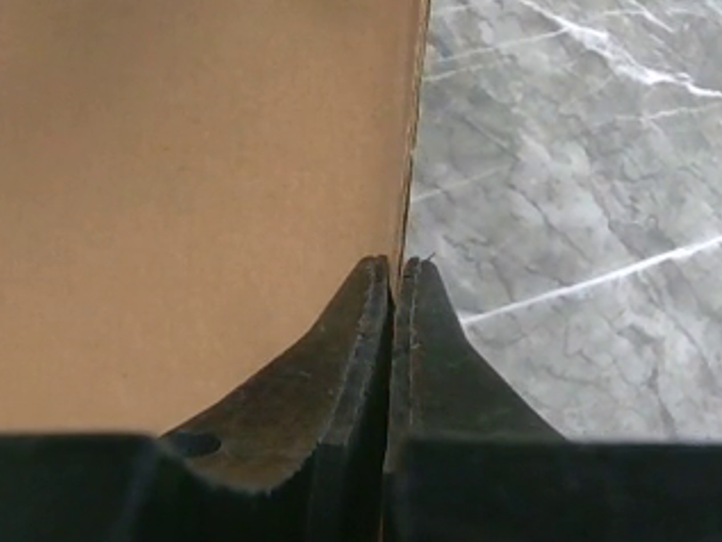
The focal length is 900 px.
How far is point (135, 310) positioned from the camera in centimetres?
19.5

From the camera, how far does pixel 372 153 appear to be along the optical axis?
15.8 cm

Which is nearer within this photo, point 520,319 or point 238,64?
point 238,64

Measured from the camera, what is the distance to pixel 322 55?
0.543 feet

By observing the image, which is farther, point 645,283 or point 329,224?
point 645,283

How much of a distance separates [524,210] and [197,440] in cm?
21.2

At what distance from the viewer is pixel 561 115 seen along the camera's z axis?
10.94 inches

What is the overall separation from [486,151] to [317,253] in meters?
0.122

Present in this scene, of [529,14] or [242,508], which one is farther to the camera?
[529,14]

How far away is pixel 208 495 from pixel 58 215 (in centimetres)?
17.8

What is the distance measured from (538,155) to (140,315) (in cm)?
13.9

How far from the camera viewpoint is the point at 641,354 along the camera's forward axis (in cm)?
29.0

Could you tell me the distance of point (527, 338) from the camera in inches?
11.07

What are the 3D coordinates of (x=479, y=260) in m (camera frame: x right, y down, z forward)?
(0.037, -0.003, 0.276)

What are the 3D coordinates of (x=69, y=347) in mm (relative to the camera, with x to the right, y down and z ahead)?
(-64, 16, 207)

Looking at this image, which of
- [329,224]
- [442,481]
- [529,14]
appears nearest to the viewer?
[442,481]

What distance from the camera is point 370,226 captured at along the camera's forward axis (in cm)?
15.8

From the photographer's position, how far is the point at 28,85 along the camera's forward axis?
0.216m

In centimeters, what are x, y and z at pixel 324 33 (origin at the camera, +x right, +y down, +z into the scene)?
(-0.7, -4.5, 16.5)

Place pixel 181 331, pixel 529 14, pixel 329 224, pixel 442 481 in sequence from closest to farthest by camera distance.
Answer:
1. pixel 442 481
2. pixel 329 224
3. pixel 181 331
4. pixel 529 14

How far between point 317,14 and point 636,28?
15.4cm

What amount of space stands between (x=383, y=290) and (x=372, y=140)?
39 millimetres

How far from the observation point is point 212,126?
18.2 centimetres
